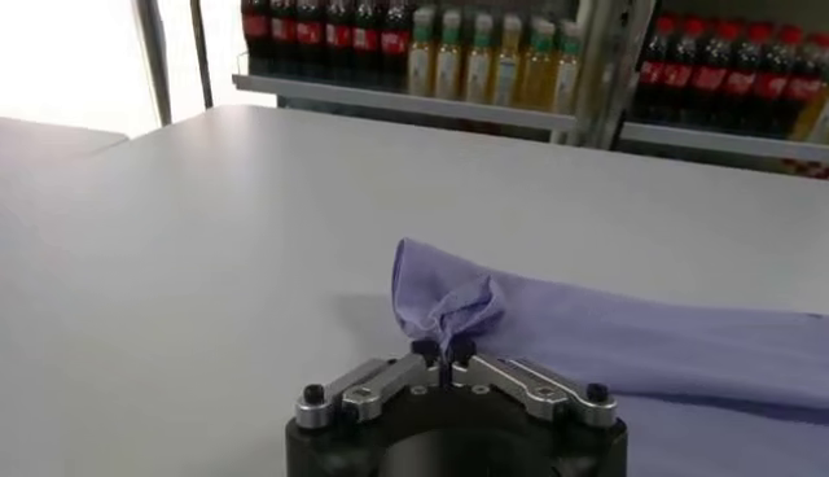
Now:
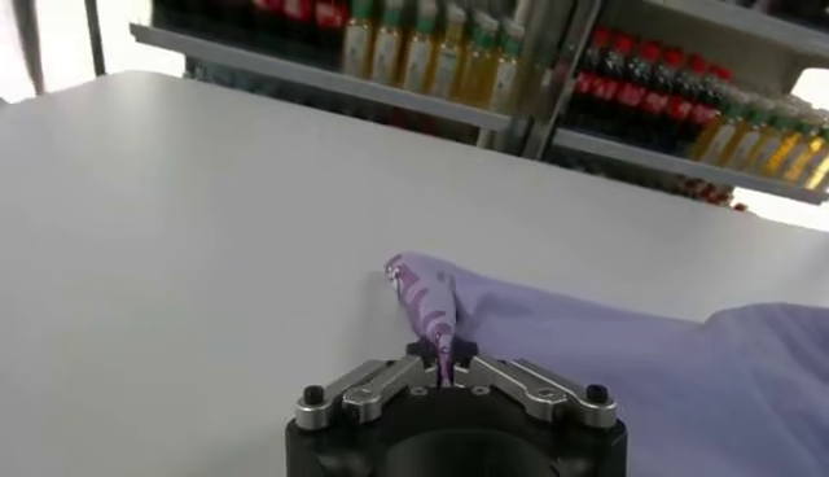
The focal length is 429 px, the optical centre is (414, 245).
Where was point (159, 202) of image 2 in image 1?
[243, 196]
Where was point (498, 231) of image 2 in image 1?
[532, 207]
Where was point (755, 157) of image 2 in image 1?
out of view
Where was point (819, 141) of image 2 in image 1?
out of view
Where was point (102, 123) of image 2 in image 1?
[205, 145]
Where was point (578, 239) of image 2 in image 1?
[618, 212]
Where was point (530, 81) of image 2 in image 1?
[593, 78]
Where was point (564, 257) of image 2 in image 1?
[598, 227]
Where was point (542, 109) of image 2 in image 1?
[603, 106]
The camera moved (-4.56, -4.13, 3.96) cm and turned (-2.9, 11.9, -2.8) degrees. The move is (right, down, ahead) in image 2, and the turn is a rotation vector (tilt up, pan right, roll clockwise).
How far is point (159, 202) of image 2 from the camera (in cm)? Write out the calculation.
In image 1: (243, 196)
Lens distortion: small
With the camera's turn undone = (243, 196) rotated by (2.9, -11.9, 2.8) degrees = (130, 155)
Shift in y = 155 - 202 = -47 px
Pixels from centre = 155 - 245 = -90 px
Depth = (focal length * move down - pixels from centre * move ahead) / shift = (429 * (-4.13) - (-90) * 3.96) / (-47) = (-1771.77 - (-356.4)) / (-47) = -1415.37 / (-47) = 30.1 cm
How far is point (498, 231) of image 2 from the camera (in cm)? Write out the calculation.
In image 1: (532, 207)
Lens distortion: small
With the camera's turn undone = (532, 207) rotated by (2.9, -11.9, 2.8) degrees = (443, 190)
Shift in x = 443 - 498 = -55 px
Pixels from centre = 443 - 414 = 29 px
Depth = (focal length * move right - pixels from centre * move ahead) / shift = (429 * (-4.56) - 29 * 3.96) / (-55) = (-1956.24 - 114.84) / (-55) = -2071.08 / (-55) = 37.7 cm
